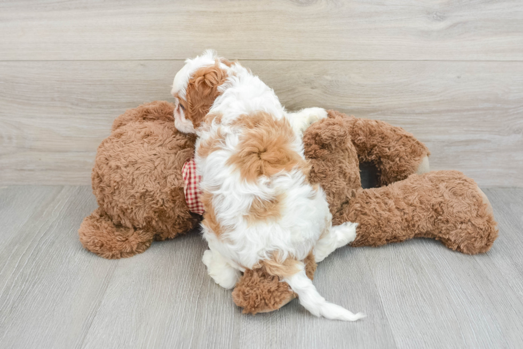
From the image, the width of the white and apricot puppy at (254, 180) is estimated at 0.162 meters.
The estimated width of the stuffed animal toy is 0.234 meters.
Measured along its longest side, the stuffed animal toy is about 0.504 meters.
